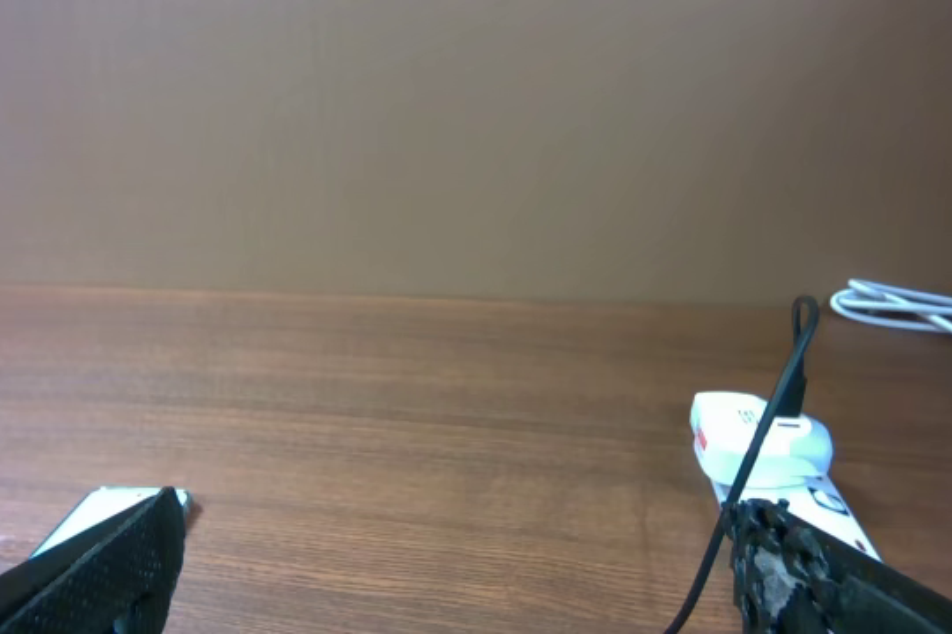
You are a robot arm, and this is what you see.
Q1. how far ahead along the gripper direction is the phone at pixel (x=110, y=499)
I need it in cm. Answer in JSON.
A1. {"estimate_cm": 20.1}

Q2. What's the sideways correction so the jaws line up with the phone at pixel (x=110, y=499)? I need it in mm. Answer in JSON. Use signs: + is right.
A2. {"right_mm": -220}

